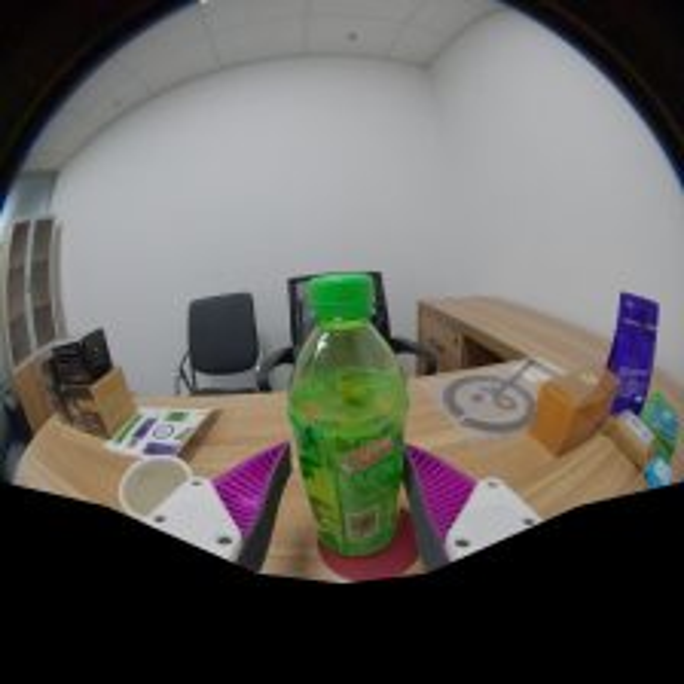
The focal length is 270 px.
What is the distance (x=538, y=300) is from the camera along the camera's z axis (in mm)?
917

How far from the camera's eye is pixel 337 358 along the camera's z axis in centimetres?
10.4

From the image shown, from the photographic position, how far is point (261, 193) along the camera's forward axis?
1.327m

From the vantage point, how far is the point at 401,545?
16.3 cm

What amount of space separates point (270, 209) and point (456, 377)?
1.380m

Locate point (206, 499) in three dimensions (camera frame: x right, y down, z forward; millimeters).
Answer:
(-51, 59, 76)

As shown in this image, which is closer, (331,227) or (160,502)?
(160,502)

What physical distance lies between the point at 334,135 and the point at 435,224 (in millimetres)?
842

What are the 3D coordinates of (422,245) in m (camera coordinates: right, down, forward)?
(0.485, -0.581, 1.518)

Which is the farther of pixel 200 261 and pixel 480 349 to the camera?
pixel 200 261

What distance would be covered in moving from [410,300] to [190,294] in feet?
4.492

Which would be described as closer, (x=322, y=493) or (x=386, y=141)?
(x=322, y=493)

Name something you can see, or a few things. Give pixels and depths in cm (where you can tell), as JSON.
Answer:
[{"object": "cardboard box", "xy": [68, 389]}, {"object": "small orange box", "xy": [569, 410]}, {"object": "tabletop", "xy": [215, 447], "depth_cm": 29.8}, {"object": "green bottle", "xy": [349, 429], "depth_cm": 10.0}]

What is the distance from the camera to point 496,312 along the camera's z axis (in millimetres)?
901

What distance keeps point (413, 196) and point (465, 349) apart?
42.47 inches

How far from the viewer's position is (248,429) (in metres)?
0.341

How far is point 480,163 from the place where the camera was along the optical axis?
3.497 ft

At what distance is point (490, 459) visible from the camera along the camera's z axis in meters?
0.243
